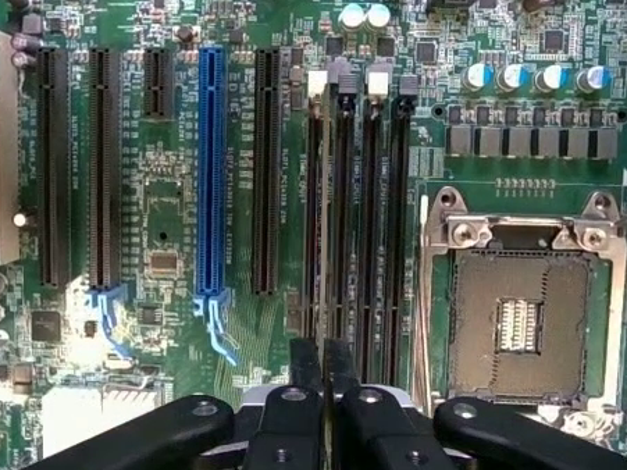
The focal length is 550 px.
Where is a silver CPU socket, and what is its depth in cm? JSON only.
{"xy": [519, 306], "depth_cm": 20.2}
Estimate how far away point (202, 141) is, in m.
0.196
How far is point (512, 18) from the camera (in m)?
0.197
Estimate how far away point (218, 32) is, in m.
0.202
